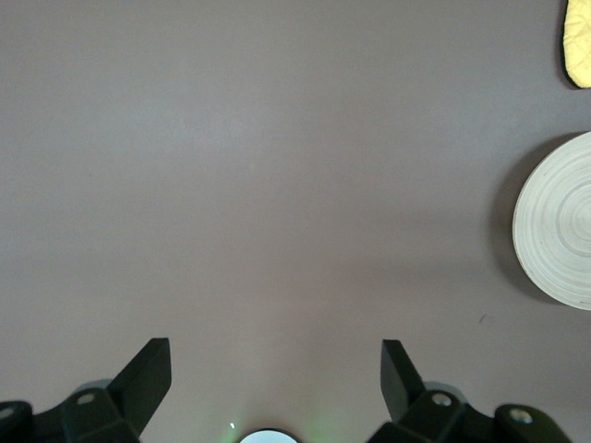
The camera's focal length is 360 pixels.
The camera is 63 centimeters above the table.
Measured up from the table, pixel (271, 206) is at 0 centimeters.
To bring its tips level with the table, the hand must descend 48 centimeters.
